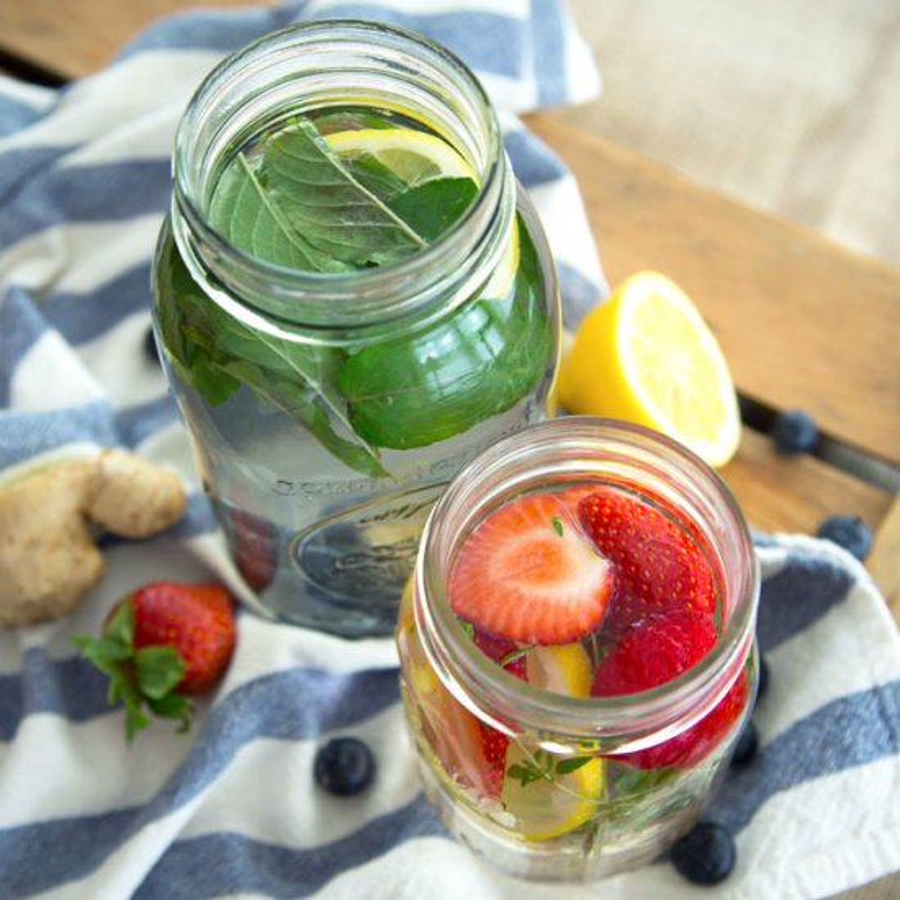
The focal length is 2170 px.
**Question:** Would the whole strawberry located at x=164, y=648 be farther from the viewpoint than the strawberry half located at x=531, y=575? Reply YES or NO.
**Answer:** YES

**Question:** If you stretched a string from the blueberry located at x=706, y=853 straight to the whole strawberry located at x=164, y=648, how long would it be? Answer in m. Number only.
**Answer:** 0.145

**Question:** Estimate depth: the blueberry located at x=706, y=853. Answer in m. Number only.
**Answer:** 0.524

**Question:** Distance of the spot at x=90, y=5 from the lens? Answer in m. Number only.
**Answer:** 0.689

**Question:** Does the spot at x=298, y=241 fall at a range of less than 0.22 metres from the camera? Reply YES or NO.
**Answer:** NO

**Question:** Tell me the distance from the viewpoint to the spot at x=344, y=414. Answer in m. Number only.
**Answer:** 0.464

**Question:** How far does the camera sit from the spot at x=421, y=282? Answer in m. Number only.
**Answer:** 0.438

